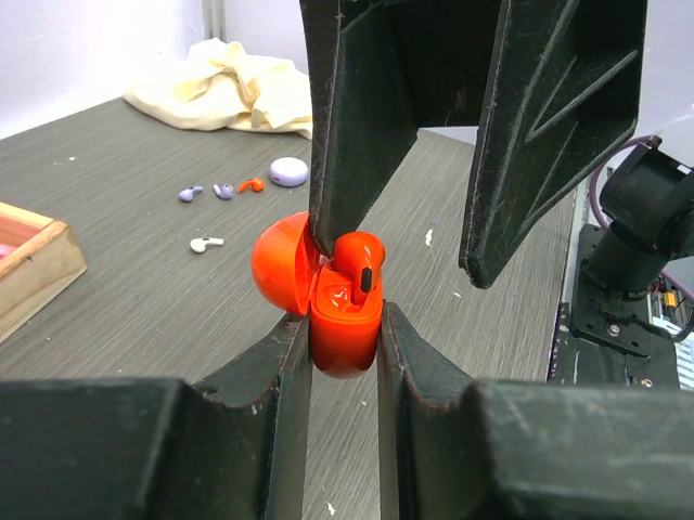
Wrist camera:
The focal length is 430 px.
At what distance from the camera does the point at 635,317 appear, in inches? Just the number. 16.1
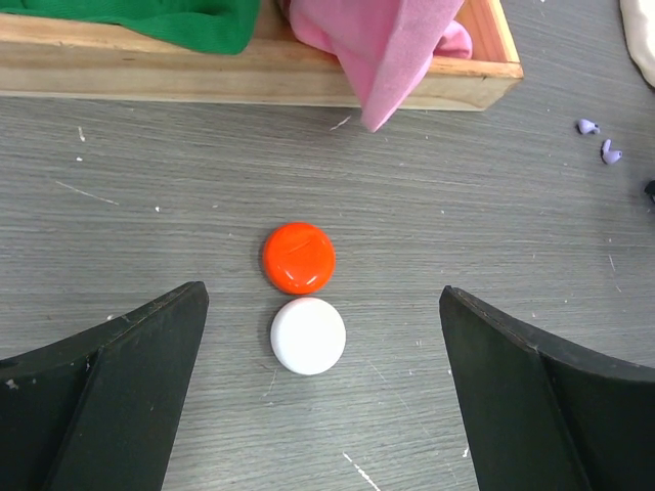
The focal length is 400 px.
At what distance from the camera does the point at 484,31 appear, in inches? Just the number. 14.2
